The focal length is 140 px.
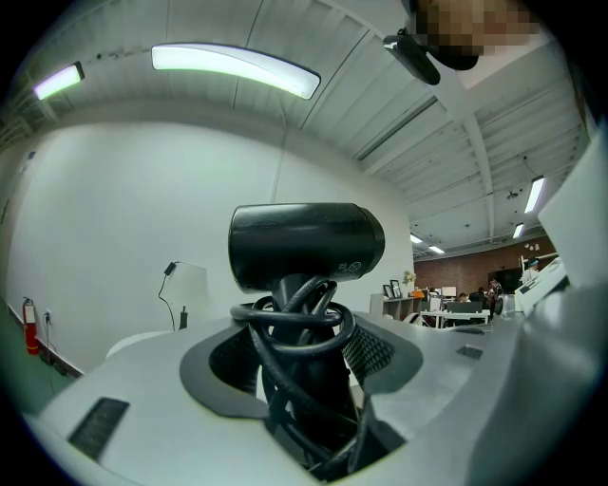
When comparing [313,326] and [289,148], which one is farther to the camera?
[289,148]

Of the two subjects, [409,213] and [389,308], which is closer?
[389,308]

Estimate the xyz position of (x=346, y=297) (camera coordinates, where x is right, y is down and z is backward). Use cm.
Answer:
(34.1, 44.3, -108.9)

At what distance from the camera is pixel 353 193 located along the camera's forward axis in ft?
4.619

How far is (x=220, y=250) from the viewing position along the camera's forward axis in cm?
78.7

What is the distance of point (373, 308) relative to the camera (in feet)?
3.704

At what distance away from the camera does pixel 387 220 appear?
157.8 cm

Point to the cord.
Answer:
(294, 327)

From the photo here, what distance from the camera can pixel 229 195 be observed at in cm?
87.4

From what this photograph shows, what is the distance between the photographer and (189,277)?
505mm

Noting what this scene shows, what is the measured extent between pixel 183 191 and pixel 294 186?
80.7 cm

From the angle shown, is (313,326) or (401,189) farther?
(401,189)

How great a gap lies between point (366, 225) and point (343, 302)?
109.9cm

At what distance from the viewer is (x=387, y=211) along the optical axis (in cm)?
162.9

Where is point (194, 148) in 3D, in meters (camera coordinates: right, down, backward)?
(-0.832, -0.718, -0.813)

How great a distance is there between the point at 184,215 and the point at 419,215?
148.72 inches

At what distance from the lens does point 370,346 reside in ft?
0.226

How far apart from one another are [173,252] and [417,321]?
6.486ft
